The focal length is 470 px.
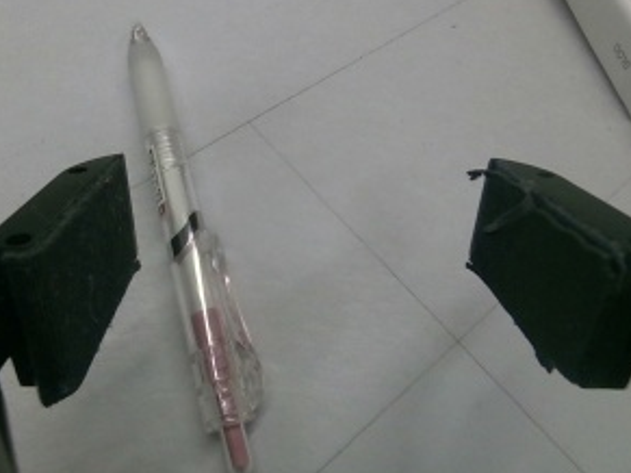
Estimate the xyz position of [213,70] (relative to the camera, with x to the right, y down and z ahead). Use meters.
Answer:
(-0.036, -0.059, 0.162)

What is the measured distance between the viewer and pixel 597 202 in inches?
3.32

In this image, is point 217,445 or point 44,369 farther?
point 217,445

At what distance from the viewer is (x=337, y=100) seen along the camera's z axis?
0.532 ft

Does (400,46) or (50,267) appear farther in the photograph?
(400,46)

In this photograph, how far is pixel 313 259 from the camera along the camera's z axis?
133mm

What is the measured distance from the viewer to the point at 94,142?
0.465 ft

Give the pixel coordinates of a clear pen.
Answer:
[187, 280]

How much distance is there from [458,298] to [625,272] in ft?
0.212

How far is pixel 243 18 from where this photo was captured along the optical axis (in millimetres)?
176

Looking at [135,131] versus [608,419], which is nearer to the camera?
[608,419]

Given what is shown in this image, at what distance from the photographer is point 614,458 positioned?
4.73 inches

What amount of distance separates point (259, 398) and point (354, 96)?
105mm

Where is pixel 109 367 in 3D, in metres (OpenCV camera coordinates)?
(-0.051, 0.032, 0.112)

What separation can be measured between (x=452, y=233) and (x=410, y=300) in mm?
26

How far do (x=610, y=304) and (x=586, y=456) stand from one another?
0.219 feet

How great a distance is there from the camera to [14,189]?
13.0cm

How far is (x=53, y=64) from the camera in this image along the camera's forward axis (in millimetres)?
155
